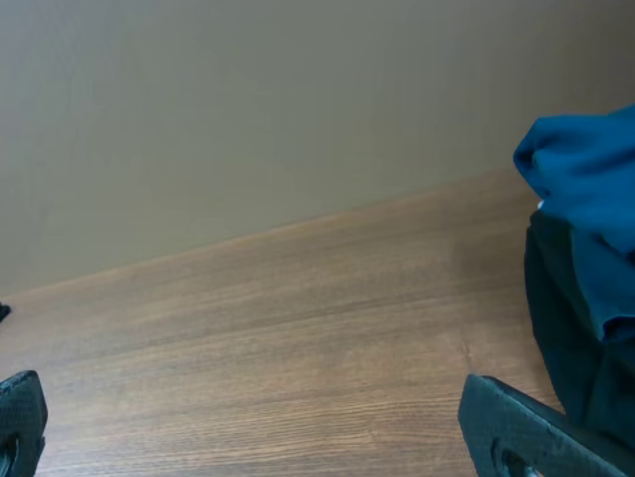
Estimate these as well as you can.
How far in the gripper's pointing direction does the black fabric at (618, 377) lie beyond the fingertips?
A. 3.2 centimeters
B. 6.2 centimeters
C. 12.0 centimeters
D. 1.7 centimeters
C.
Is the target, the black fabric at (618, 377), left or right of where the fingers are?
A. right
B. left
A.
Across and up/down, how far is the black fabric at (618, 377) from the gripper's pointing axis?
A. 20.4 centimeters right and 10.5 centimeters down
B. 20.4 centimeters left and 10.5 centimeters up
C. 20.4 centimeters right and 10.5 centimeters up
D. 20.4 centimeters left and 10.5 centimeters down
A.
